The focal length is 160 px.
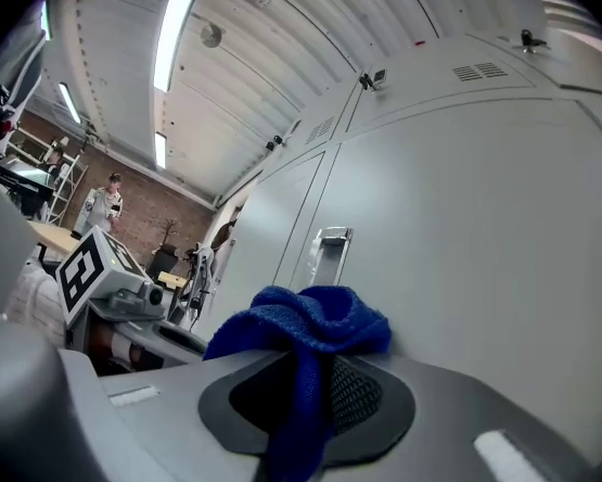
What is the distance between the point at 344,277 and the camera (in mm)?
119

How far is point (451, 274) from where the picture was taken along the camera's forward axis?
0.222ft

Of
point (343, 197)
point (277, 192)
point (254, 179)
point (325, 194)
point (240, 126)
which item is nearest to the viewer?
point (343, 197)

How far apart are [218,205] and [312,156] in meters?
5.152

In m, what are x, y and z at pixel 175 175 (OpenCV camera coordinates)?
(-3.390, -1.836, 3.753)

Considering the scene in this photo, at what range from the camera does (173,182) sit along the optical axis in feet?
12.181

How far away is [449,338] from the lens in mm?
54

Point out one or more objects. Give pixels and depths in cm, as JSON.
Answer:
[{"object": "handle", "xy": [329, 252], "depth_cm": 14.3}, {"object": "cloth", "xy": [302, 342], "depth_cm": 8.0}]

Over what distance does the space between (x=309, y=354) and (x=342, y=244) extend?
0.088 m

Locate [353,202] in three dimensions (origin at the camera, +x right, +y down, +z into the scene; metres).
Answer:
(0.049, -0.037, 0.149)

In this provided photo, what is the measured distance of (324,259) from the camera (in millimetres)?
142

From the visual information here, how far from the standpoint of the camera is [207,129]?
2187 millimetres

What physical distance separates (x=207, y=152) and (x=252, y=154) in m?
1.000

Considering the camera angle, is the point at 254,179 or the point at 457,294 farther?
the point at 254,179

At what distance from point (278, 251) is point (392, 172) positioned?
0.503 feet

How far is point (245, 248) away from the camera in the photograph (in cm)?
29.7

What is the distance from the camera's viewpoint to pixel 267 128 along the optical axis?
6.491 ft

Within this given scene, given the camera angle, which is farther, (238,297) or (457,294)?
(238,297)
